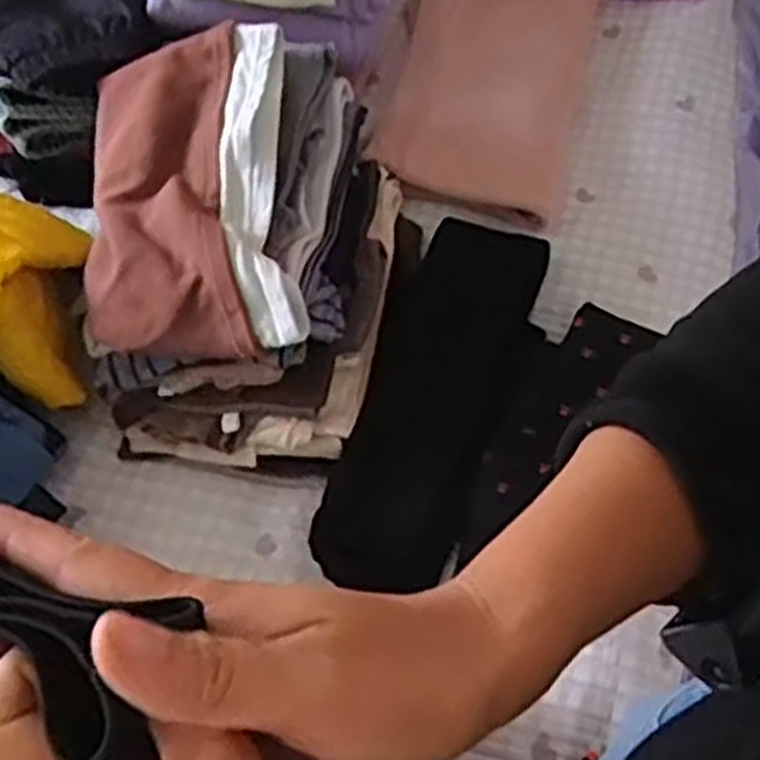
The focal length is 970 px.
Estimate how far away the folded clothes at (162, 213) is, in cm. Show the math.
Endpoints: (162, 47), (185, 360)
Actual size ≈ 30.4 cm
Apparent size = √((185 − 162)² + (360 − 47)²) = 314 px
Distance = focal length × actual size / apparent size = 970 × 30.4 / 314 = 93.9 cm
